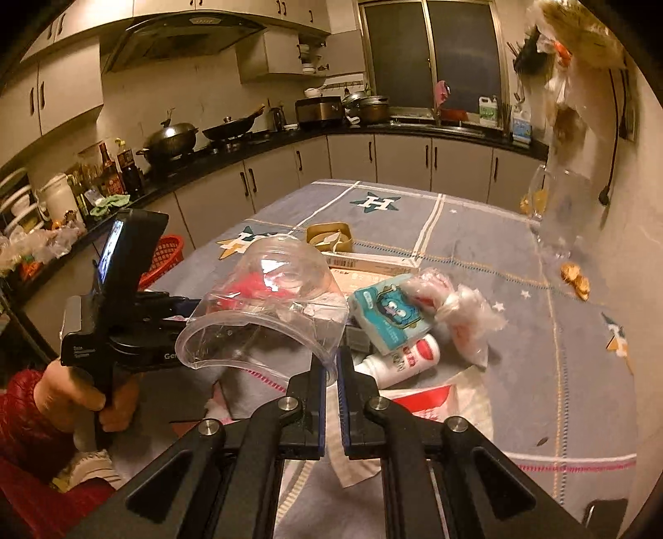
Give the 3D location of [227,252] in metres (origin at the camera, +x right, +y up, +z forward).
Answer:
(-0.162, 0.056, 0.392)

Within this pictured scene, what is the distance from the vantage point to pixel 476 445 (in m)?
0.050

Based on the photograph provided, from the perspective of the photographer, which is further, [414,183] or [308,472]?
[414,183]

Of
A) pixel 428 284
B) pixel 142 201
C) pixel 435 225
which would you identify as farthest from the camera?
pixel 142 201

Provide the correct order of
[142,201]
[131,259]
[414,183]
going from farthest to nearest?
[414,183], [142,201], [131,259]

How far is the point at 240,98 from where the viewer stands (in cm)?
138.8

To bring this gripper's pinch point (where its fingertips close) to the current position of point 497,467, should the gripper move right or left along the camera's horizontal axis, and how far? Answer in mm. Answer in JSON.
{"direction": "right", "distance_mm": 43}

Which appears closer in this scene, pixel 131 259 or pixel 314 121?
pixel 131 259

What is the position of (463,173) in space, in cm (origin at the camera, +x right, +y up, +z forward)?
(78.7, 65.7, 121.4)

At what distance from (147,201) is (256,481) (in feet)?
3.385

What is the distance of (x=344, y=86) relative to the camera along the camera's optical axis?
5.436ft

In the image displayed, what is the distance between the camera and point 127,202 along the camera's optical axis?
28.68 inches

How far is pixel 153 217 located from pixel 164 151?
1186 mm

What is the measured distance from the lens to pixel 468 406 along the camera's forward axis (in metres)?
0.140

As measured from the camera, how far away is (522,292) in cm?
25.6

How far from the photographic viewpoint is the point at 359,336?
0.212 m

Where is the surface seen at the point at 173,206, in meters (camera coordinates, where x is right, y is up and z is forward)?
(-0.618, 0.324, 0.853)

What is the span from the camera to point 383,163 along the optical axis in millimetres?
1467

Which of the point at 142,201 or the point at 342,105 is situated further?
the point at 342,105

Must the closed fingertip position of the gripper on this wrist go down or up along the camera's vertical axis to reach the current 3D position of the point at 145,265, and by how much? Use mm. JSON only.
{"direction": "up", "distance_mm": 49}

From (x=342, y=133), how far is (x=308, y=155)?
11.37 inches

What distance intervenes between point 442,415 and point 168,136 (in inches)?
52.93

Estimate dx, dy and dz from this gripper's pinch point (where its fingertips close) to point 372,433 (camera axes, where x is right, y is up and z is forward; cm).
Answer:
(1.2, -0.7, -6.4)

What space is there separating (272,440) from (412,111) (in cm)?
219.8

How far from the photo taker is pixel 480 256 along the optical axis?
1.057ft

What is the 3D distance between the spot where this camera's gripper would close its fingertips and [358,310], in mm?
66

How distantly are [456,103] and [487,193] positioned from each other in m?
0.857
